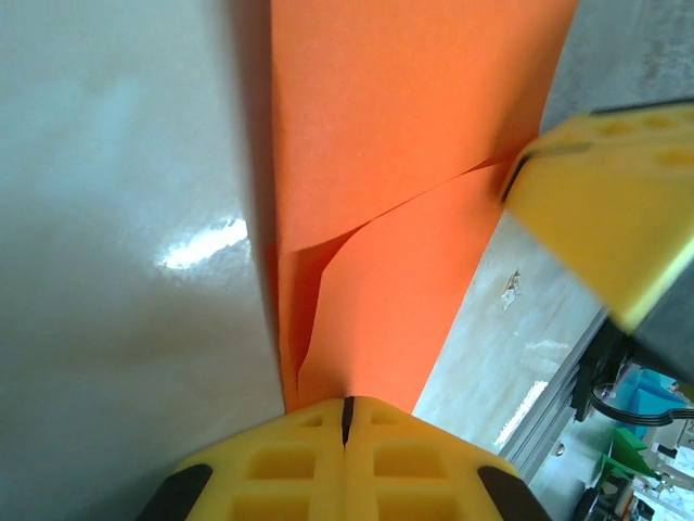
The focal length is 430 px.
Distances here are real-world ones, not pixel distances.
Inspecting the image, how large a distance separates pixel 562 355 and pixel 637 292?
6.68 inches

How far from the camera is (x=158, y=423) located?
62 mm

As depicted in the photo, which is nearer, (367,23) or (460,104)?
(367,23)

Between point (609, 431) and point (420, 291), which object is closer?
point (420, 291)

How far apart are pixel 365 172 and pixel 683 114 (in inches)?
3.69

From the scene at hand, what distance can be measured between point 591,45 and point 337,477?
0.478 feet

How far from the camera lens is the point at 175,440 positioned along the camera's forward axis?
6.5 centimetres

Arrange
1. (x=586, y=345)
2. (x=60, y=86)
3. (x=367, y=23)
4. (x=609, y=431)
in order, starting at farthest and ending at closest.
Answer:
(x=609, y=431) > (x=586, y=345) > (x=367, y=23) > (x=60, y=86)

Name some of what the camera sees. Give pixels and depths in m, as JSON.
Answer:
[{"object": "orange-red paper", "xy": [412, 163], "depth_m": 0.084}]

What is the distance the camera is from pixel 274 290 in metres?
0.07

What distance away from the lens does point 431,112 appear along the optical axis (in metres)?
0.08

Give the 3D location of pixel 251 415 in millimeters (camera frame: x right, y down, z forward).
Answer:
(-16, 27, 75)

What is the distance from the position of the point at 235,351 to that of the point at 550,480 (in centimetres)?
37.1

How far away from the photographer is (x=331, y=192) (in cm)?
7.1

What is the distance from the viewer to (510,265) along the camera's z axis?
0.460ft

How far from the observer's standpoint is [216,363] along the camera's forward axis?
2.60 inches

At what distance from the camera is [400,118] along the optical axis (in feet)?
0.25

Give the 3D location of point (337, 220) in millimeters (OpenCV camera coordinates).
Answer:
(0, -8, 74)
